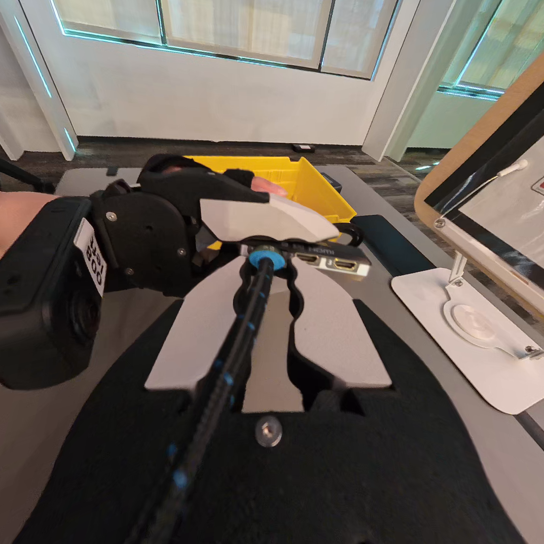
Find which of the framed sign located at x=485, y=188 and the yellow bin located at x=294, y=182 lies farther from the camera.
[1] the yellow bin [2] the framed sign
1
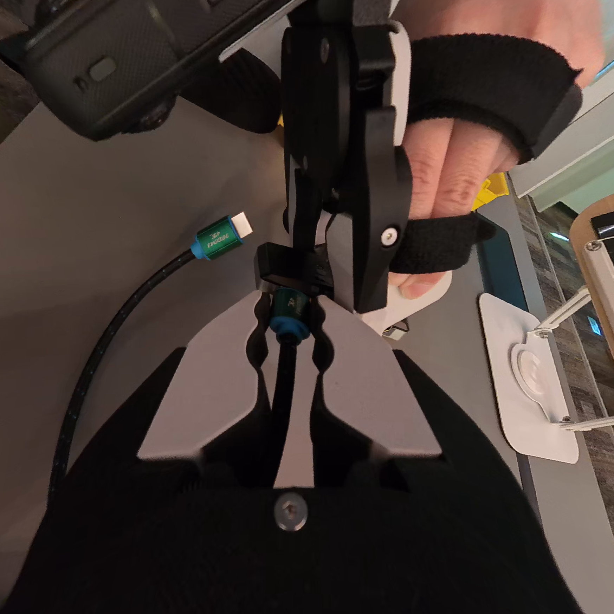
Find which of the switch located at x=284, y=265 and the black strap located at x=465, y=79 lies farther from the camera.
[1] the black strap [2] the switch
2
